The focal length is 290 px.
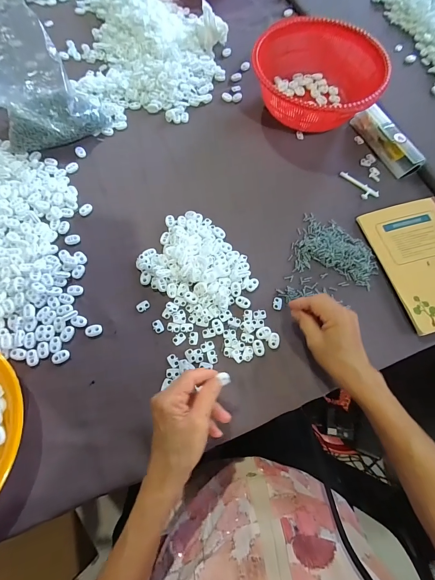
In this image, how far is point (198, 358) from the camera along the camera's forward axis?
40.4 centimetres

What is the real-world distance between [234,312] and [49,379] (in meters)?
0.265

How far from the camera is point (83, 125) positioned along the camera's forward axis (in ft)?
1.706

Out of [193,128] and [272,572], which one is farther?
[193,128]

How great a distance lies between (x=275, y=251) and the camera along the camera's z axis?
47.5 centimetres

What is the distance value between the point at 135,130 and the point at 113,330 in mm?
389

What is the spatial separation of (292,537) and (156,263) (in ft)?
1.175

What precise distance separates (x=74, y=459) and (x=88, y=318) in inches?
7.01

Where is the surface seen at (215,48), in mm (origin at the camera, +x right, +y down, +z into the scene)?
(-5, -536, 652)

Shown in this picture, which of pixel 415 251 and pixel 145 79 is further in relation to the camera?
pixel 145 79

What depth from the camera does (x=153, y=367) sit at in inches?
15.62

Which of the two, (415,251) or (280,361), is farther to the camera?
(415,251)

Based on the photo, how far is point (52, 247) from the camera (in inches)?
17.98

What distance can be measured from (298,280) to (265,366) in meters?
0.141

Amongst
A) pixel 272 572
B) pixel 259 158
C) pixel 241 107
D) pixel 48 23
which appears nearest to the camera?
pixel 272 572

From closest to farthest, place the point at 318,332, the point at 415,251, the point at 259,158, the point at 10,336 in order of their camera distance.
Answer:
the point at 318,332
the point at 10,336
the point at 415,251
the point at 259,158

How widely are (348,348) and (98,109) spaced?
1.888 ft

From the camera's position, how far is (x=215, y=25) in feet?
2.023

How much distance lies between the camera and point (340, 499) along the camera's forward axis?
39.4 centimetres

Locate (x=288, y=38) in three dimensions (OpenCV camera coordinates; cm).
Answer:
(14.0, -49.7, 58.0)

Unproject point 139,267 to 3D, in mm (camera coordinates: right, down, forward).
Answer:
(-118, -34, 447)

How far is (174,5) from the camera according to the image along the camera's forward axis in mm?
686

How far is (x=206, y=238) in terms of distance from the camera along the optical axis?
1.514ft
